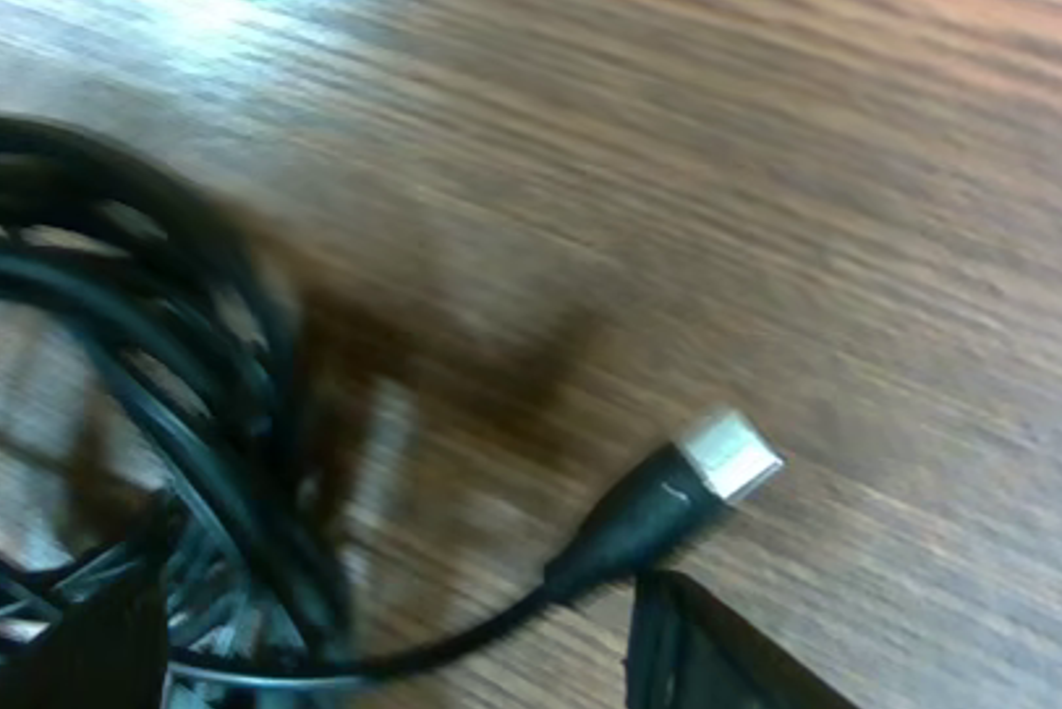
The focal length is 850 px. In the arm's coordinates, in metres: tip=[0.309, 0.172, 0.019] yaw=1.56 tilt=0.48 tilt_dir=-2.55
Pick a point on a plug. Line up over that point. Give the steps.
Plug: pixel (712, 466)
Where the gripper would land: (468, 532)
Gap right in the image ~ 0.033 m
Gap up in the image ~ 0.013 m
Image right, in the arm's axes = (cos(yaw), sin(yaw)) = (cos(1.56), sin(1.56)) = (0.011, 1.000)
Image up, in the arm's axes = (-sin(yaw), cos(yaw)) = (-1.000, 0.011)
Move = gap right * image right + gap up * image up = 0.033 * (0.011, 1.000) + 0.013 * (-1.000, 0.011) = (-0.013, 0.033) m
Goal = tip + move = (0.309, 0.172) + (-0.013, 0.033) = (0.296, 0.205) m
Length of the move = sqrt((-0.013)**2 + 0.033**2) = 0.035 m
Already lined up (within 0.02 m)? 0.035 >= 0.02, so no
